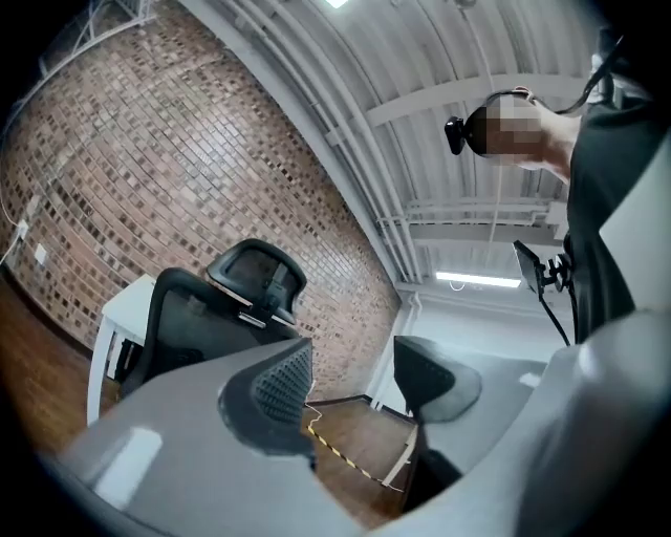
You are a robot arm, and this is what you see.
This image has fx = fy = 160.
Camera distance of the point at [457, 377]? It's about 52 millimeters away.
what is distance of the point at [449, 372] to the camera Looks like 58 millimeters.
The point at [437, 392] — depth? The camera is 61 millimeters from the point at [437, 392].
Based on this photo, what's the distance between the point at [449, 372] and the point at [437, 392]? 15 millimeters or so.
